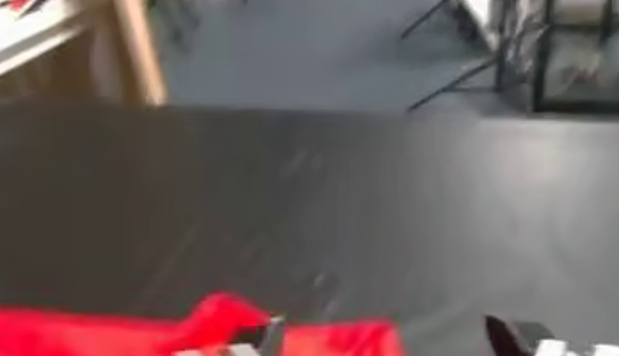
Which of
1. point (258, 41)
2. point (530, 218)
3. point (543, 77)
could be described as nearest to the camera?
point (530, 218)

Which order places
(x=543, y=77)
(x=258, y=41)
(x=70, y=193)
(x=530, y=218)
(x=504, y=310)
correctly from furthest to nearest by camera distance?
(x=258, y=41)
(x=543, y=77)
(x=70, y=193)
(x=530, y=218)
(x=504, y=310)

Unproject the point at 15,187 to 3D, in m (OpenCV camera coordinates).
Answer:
(-0.253, 0.009, 0.529)

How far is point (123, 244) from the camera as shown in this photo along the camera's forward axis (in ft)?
1.45

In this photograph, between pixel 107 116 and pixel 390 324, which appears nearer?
pixel 390 324

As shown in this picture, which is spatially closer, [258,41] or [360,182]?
[360,182]

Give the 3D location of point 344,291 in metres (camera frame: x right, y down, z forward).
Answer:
(0.023, 0.072, 0.373)

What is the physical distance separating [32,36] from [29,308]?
0.78m

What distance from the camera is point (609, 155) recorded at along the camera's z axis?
1.581 feet

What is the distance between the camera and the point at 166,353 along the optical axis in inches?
12.93

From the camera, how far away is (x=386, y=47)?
3188 millimetres

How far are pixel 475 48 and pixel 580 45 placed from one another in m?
0.53

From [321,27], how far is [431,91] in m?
1.22

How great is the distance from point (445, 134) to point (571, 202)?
144 mm

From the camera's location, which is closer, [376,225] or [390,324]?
[390,324]

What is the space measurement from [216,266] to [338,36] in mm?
3131

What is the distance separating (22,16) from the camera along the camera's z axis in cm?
105.6

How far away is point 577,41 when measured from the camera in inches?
115.30

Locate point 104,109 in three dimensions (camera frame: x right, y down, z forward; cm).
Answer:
(-22.1, -7.4, 65.9)

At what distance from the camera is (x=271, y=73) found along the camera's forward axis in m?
2.98

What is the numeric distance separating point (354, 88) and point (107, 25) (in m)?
1.60

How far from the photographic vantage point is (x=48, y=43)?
1.10 meters

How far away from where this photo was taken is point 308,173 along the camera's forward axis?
19.81 inches
